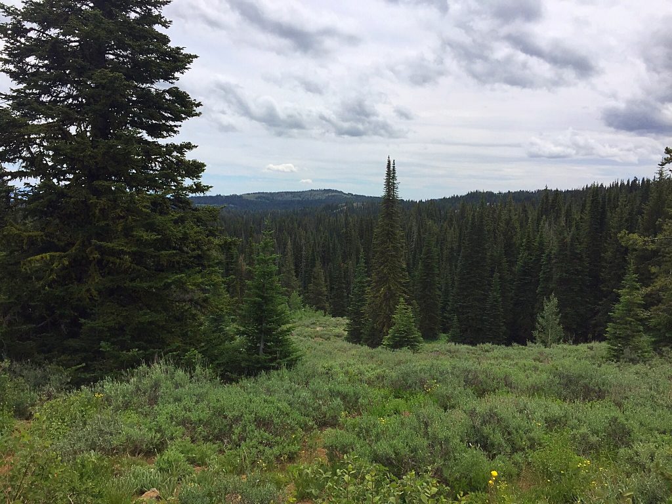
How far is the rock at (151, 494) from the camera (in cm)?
442.2
